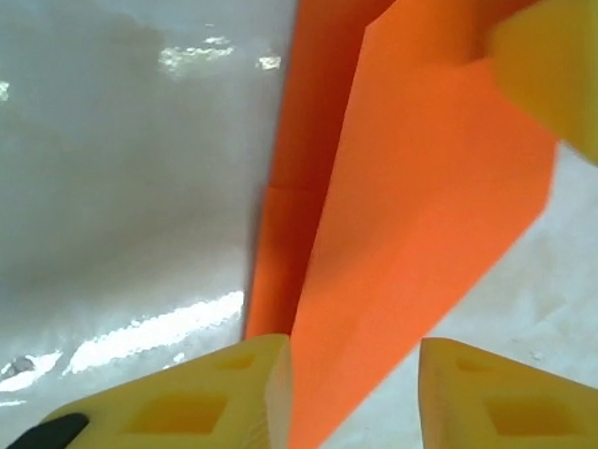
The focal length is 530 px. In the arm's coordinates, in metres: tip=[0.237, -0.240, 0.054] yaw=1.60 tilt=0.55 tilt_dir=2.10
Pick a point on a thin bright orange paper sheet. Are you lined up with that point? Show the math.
Thin bright orange paper sheet: at (407, 178)
Going straight down, the gripper lands at: (274, 276)
Offset right in the picture ≈ 0.036 m
Offset up in the picture ≈ 0.022 m
Picture right, in the arm's axes = (cos(yaw), sin(yaw)) = (cos(1.60), sin(1.60)) = (-0.029, 1.000)
Picture up, in the arm's axes = (-sin(yaw), cos(yaw)) = (-1.000, -0.029)
Move = offset right × picture right + offset up × picture up = 0.036 × (-0.029, 1.000) + 0.022 × (-1.000, -0.029) = (-0.023, 0.035) m
New position = tip + move = (0.237, -0.240) + (-0.023, 0.035) = (0.214, -0.205) m
Distance to move = √((-0.023)² + 0.035²) = 0.042 m
Lined up (within 0.02 m)? 0.042 ≥ 0.02, so no
